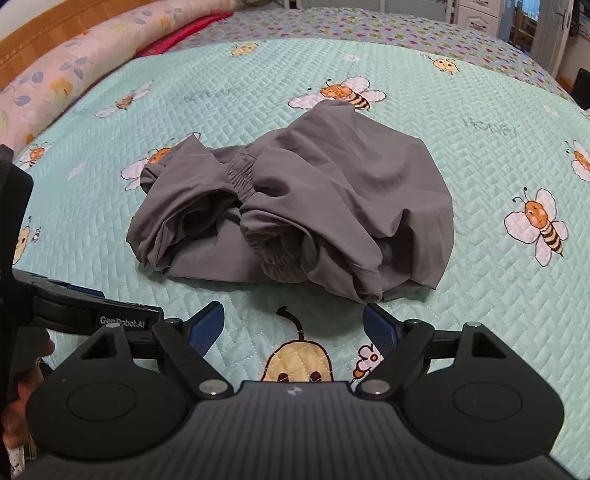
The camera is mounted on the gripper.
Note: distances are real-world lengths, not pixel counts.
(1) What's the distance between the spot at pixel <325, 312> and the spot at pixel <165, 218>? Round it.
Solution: 17 centimeters.
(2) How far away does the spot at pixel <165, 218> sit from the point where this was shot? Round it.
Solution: 23 centimeters.
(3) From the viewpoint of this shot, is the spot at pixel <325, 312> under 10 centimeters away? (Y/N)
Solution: N.
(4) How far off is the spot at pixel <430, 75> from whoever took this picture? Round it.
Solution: 50 centimeters.
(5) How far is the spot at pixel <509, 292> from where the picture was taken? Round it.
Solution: 22 centimeters.
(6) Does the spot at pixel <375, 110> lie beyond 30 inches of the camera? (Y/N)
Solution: N.
